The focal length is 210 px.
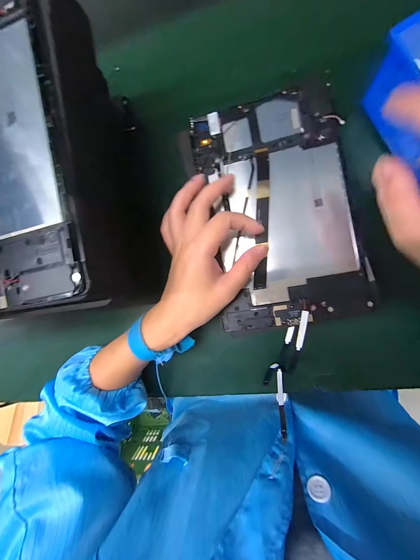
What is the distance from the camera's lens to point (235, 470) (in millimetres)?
204

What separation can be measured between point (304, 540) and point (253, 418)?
11.3 cm

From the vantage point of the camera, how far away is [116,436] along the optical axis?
25.6 cm

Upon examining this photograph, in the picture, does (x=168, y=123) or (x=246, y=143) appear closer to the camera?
(x=246, y=143)

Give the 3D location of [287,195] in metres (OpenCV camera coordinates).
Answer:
(0.082, -0.090, 0.217)

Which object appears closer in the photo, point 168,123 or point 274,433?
point 274,433

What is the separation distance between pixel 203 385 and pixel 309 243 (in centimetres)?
23.7

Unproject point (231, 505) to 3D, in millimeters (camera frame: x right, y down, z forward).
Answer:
(18, 193, 176)

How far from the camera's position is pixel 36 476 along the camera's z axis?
0.656 feet

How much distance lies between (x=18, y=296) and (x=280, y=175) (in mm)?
249

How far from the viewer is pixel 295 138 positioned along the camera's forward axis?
0.215m

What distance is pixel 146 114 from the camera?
0.325 metres

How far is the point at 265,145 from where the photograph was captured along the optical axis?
8.63 inches

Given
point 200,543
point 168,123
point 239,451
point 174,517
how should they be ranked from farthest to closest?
point 168,123 > point 239,451 > point 174,517 > point 200,543

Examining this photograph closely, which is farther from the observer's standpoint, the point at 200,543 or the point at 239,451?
the point at 239,451

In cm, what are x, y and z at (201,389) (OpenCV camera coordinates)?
(-1.2, 16.0, 29.8)

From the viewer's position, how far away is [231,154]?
0.224 meters

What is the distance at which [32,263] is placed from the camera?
0.128 m

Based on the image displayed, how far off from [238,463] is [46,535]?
172 millimetres

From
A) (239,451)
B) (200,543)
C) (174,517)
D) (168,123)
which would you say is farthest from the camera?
(168,123)

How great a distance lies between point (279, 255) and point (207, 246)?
0.282 ft

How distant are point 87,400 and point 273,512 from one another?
0.638 ft

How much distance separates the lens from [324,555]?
0.153 metres
